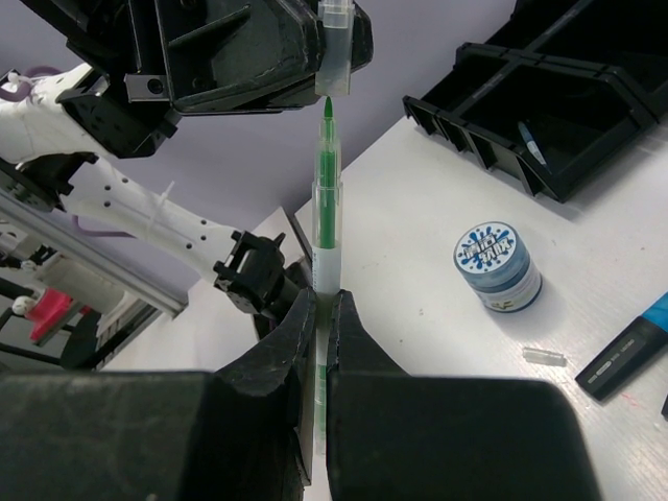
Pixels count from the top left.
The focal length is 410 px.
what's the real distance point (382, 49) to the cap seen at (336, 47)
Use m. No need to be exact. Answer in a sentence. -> The straight-line distance between point (382, 49) and the cap seen at (336, 47) is 0.70 m.
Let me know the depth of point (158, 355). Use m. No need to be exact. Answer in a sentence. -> The distance from the camera to point (158, 355) is 0.79 m.
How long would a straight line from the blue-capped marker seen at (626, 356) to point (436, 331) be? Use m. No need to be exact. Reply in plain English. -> Straight-line distance, the blue-capped marker seen at (626, 356) to point (436, 331): 0.18 m.
